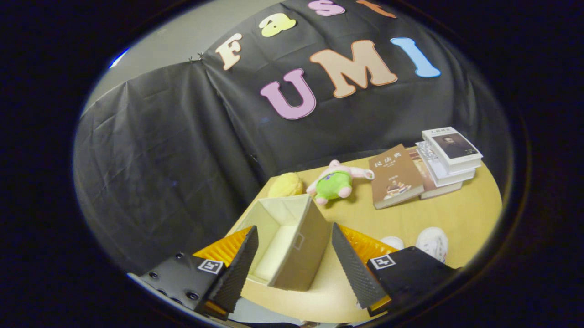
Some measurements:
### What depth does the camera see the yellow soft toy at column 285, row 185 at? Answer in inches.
around 24.3 inches

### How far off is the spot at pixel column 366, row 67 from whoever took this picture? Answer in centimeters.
around 50.2 centimeters

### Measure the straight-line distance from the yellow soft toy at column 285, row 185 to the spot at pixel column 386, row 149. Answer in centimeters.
around 58.8 centimeters

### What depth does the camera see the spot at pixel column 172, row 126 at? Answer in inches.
around 24.6 inches

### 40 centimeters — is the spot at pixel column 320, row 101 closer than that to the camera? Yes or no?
no

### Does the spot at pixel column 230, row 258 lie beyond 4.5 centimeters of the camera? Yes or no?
yes

